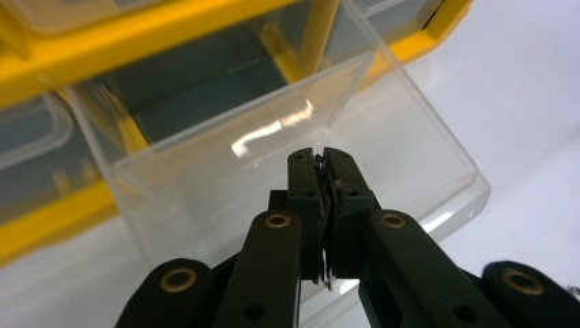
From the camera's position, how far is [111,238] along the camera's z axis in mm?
182

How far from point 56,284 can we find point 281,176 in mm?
147

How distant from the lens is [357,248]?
81mm

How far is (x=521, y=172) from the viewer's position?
0.238 m

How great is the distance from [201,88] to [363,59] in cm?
11.8

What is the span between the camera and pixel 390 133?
0.233 meters

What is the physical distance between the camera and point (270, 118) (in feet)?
0.455

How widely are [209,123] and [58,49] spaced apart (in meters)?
0.049

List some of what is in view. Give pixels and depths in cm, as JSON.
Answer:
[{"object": "open drawer", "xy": [409, 157], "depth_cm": 22.9}]

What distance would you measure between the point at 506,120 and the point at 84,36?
11.77 inches

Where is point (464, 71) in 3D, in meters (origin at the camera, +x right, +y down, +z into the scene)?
(0.157, -0.084, 0.266)

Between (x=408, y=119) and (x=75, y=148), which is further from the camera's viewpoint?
(x=408, y=119)

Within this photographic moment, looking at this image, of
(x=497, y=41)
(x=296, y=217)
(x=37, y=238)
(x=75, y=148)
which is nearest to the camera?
(x=296, y=217)

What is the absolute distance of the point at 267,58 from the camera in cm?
21.1

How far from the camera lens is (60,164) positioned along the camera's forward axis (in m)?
0.133

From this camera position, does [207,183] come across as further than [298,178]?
Yes

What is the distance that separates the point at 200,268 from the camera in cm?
6.2

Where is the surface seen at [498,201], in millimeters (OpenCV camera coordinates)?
(160, 29, 227)
